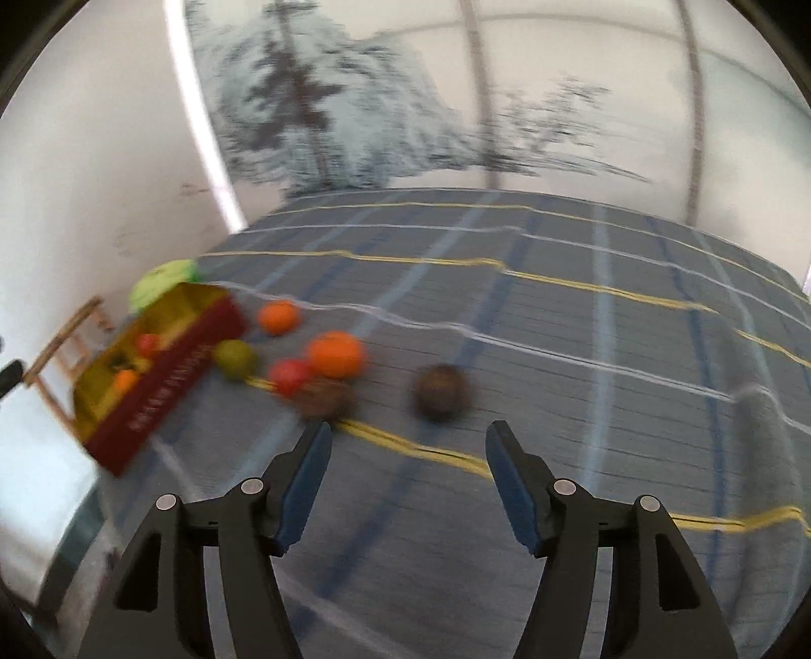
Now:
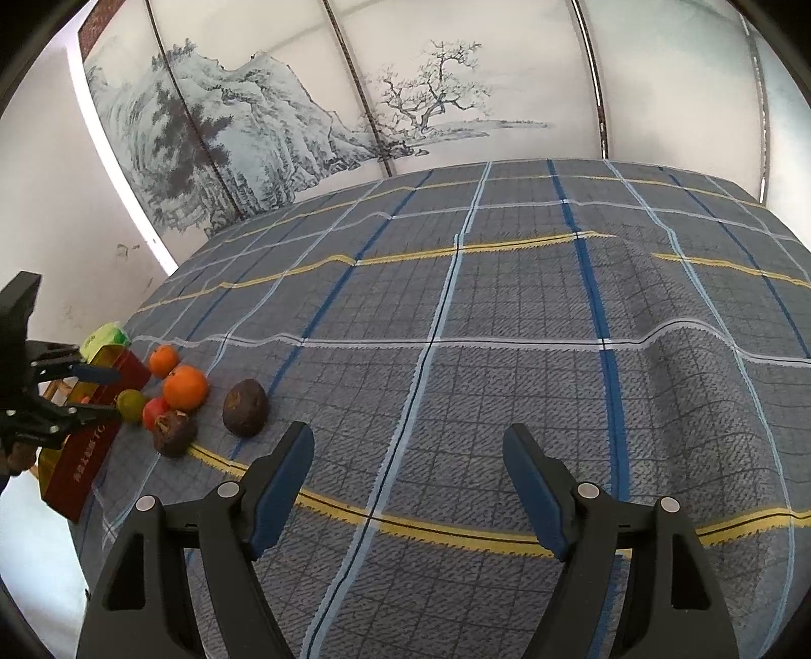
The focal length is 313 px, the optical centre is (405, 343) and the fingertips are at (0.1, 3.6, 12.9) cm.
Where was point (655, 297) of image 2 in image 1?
[740, 367]
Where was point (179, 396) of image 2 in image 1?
[341, 364]
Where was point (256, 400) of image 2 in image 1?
[457, 387]
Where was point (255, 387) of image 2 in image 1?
[456, 373]
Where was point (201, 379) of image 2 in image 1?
[361, 350]
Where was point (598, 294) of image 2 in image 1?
[706, 356]
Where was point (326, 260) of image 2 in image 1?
[477, 260]
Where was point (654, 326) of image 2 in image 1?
[740, 387]
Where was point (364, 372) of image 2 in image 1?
[554, 379]
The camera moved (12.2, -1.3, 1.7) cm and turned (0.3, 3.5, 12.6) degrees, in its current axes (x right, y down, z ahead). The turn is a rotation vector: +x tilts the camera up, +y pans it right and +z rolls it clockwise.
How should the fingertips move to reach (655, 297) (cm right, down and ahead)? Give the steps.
Same point in image 1: (740, 367)
Lens distortion: too large to triangulate
Depth ≈ 15.2 cm
Right of the camera ≈ 16.0 cm
Down from the camera ≈ -2.9 cm
From the fingertips = (right, down, depth) − fingertips = (16.0, -2.9, 15.2) − (0.1, 3.6, 12.9) = (15.9, -6.5, 2.3) cm
Between the fingers? no
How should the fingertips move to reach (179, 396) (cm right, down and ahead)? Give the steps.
Same point in image 1: (341, 364)
Lens distortion: too large to triangulate
Depth ≈ 19.4 cm
Right of the camera ≈ -17.7 cm
Down from the camera ≈ 4.1 cm
From the fingertips = (right, down, depth) − fingertips = (-17.7, 4.1, 19.4) − (0.1, 3.6, 12.9) = (-17.8, 0.5, 6.5) cm
Between the fingers? no
